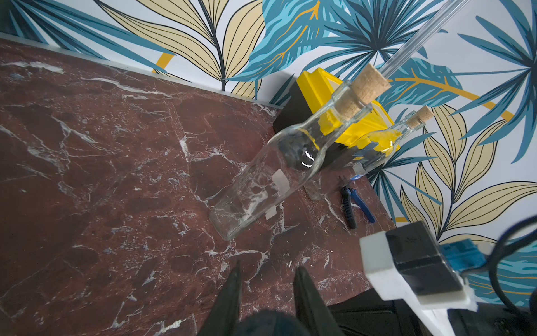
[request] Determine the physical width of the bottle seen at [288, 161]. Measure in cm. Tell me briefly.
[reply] About 5.0 centimeters across.
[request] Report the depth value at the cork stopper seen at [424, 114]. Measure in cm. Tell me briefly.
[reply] It's 30.6 centimeters away.
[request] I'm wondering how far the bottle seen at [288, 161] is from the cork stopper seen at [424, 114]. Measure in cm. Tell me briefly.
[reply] approx 27.8 centimeters
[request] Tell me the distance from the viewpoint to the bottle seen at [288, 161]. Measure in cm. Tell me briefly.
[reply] That's 17.9 centimeters.
